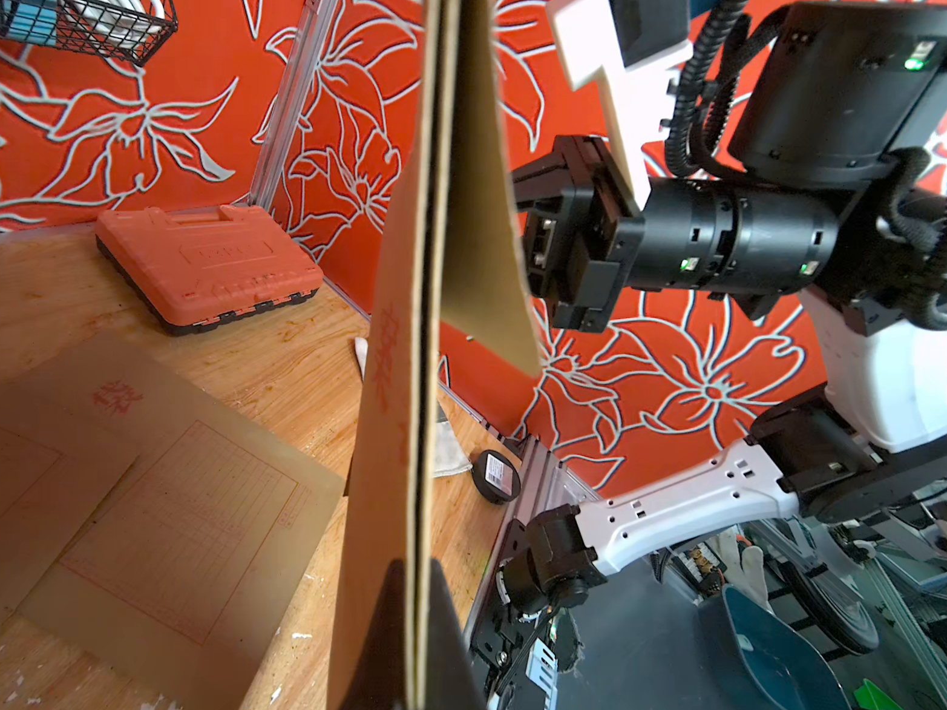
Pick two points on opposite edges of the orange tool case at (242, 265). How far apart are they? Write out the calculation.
Actual span: about 27.3 cm
Edges: (121, 274), (313, 261)
Span in the image = sqrt((313 - 121)^2 + (274 - 261)^2) = 192 px
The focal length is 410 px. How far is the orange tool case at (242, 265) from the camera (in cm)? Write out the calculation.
Distance = focal length * actual span / span in the image = 410 * 27.3 / 192 = 58.3 cm
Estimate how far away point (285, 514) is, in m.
0.450
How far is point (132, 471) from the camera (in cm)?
40.2
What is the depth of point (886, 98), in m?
0.160
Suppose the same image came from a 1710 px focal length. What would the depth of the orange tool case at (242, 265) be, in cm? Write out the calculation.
Distance = focal length * actual span / span in the image = 1710 * 27.3 / 192 = 243.1 cm
